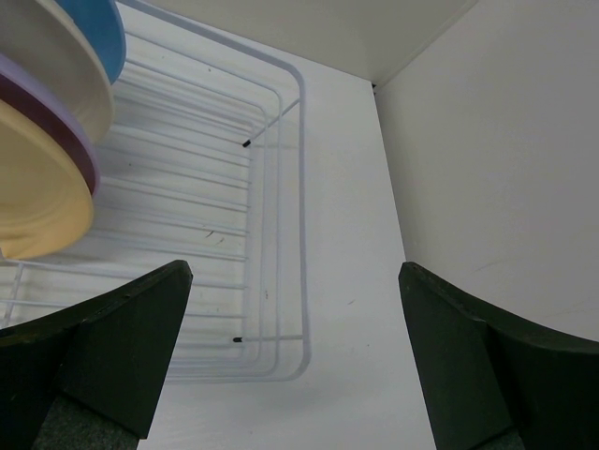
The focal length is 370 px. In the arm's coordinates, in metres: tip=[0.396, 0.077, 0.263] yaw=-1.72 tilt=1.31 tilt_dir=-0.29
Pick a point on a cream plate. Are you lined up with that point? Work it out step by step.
Cream plate: at (47, 206)
Spot straight below the gripper: (179, 331)
Error right in the image ≈ -0.115 m
Error up in the image ≈ 0.068 m
Image right, in the arm's axes = (cos(yaw), sin(yaw)) = (cos(-1.72), sin(-1.72)) = (-0.149, -0.989)
Image up, in the arm's axes = (-sin(yaw), cos(yaw)) = (0.989, -0.149)
Move = error right × image right + error up × image up = -0.115 × (-0.149, -0.989) + 0.068 × (0.989, -0.149) = (0.084, 0.104) m
Target = tip + move = (0.396, 0.077) + (0.084, 0.104) = (0.480, 0.181) m
Distance to move = √(0.084² + 0.104²) = 0.134 m
Lined up (within 0.02 m)? 0.134 ≥ 0.02, so no
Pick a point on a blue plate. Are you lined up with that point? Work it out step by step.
Blue plate: at (96, 18)
Spot straight below the gripper: (179, 331)
Error right in the image ≈ -0.113 m
Error up in the image ≈ 0.198 m
Image right, in the arm's axes = (cos(yaw), sin(yaw)) = (cos(-1.72), sin(-1.72)) = (-0.149, -0.989)
Image up, in the arm's axes = (-sin(yaw), cos(yaw)) = (0.989, -0.149)
Move = error right × image right + error up × image up = -0.113 × (-0.149, -0.989) + 0.198 × (0.989, -0.149) = (0.213, 0.082) m
Target = tip + move = (0.396, 0.077) + (0.213, 0.082) = (0.609, 0.159) m
Distance to move = √(0.213² + 0.082²) = 0.228 m
Lined up (within 0.02 m)? 0.228 ≥ 0.02, so no
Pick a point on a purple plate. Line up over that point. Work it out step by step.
Purple plate: at (23, 93)
Spot straight below the gripper: (179, 331)
Error right in the image ≈ -0.123 m
Error up in the image ≈ 0.090 m
Image right, in the arm's axes = (cos(yaw), sin(yaw)) = (cos(-1.72), sin(-1.72)) = (-0.149, -0.989)
Image up, in the arm's axes = (-sin(yaw), cos(yaw)) = (0.989, -0.149)
Move = error right × image right + error up × image up = -0.123 × (-0.149, -0.989) + 0.090 × (0.989, -0.149) = (0.107, 0.108) m
Target = tip + move = (0.396, 0.077) + (0.107, 0.108) = (0.503, 0.185) m
Distance to move = √(0.107² + 0.108²) = 0.152 m
Already lined up (within 0.02 m)? 0.152 ≥ 0.02, so no
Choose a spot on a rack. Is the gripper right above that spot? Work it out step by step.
Rack: at (200, 154)
Spot straight below the gripper: (179, 331)
Error right in the image ≈ -0.003 m
Error up in the image ≈ 0.198 m
Image right, in the arm's axes = (cos(yaw), sin(yaw)) = (cos(-1.72), sin(-1.72)) = (-0.149, -0.989)
Image up, in the arm's axes = (-sin(yaw), cos(yaw)) = (0.989, -0.149)
Move = error right × image right + error up × image up = -0.003 × (-0.149, -0.989) + 0.198 × (0.989, -0.149) = (0.196, -0.027) m
Target = tip + move = (0.396, 0.077) + (0.196, -0.027) = (0.592, 0.050) m
Distance to move = √(0.196² + (-0.027)²) = 0.198 m
Lined up (within 0.02 m)? 0.198 ≥ 0.02, so no
